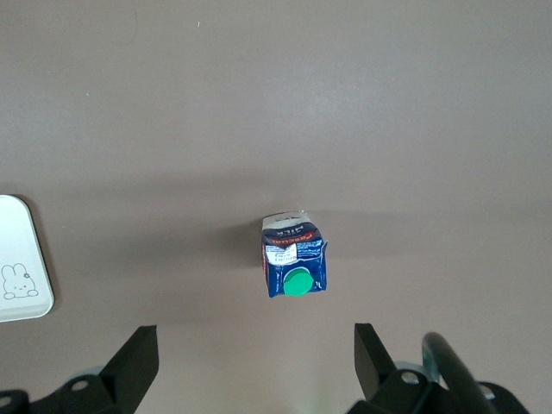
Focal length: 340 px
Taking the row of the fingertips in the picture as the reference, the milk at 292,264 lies above it.
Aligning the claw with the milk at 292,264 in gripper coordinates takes 2.9 cm to the right and 2.5 cm down.
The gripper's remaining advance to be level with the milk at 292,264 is 20.1 cm.
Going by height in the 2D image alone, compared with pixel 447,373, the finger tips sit higher.
